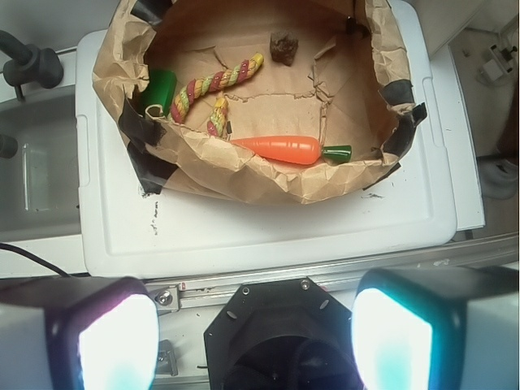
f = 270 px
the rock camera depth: 29.0 cm
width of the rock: 3.0 cm
